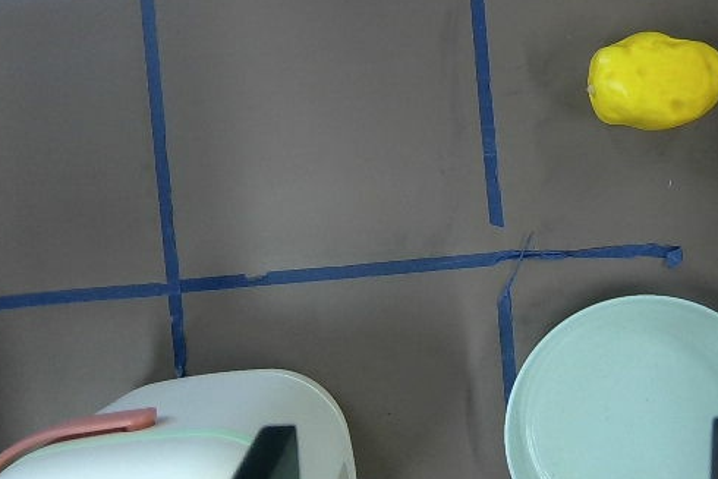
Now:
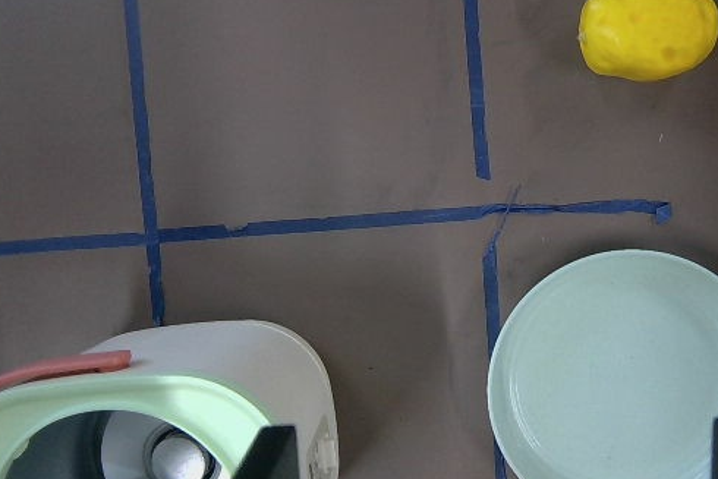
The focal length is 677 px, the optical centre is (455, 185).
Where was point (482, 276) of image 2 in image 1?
[497, 321]
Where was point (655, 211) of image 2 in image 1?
[666, 255]
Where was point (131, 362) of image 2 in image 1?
[156, 419]
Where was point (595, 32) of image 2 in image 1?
[604, 86]
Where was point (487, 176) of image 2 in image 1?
[500, 223]
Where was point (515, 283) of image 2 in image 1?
[530, 328]
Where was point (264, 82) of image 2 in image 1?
[282, 135]
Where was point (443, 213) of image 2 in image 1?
[458, 260]
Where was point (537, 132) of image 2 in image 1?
[548, 180]
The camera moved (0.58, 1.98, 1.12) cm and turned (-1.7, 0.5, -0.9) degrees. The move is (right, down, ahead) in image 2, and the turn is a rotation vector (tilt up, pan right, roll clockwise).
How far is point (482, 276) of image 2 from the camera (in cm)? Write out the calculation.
Match in image 1: (497, 321)
Lens distortion: small
With the camera's turn undone = (497, 321) rotated by (1.7, -0.5, 0.9) degrees = (489, 301)
Disparity in y = 301 − 276 = 25 px
Pixels from centre = 301 − 185 = 116 px
Depth = (focal length × move down − pixels from centre × move ahead) / disparity = (677 × 1.98 − 116 × 1.12) / 25 = (1340.46 − 129.92) / 25 = 1210.54 / 25 = 48.4 cm
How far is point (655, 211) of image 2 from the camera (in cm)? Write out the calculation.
Match in image 1: (666, 255)
Lens distortion: small
With the camera's turn undone = (666, 255) rotated by (1.7, -0.5, 0.9) degrees = (658, 238)
Disparity in y = 238 − 211 = 27 px
Pixels from centre = 238 − 185 = 53 px
Depth = (focal length × move down − pixels from centre × move ahead) / disparity = (677 × 1.98 − 53 × 1.12) / 27 = (1340.46 − 59.36) / 27 = 1281.1 / 27 = 47.4 cm
